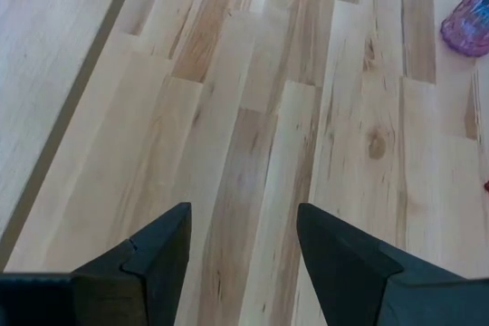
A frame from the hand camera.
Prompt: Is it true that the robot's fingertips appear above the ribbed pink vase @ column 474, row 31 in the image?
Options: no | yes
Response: no

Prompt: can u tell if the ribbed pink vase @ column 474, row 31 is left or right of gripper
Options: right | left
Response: right

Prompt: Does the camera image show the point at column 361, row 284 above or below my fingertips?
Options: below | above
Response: below

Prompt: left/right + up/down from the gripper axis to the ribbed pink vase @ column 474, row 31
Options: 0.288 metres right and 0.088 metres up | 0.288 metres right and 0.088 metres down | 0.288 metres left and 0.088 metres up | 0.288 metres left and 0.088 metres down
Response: 0.288 metres right and 0.088 metres up

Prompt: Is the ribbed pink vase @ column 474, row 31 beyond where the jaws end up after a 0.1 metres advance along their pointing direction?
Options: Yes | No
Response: Yes

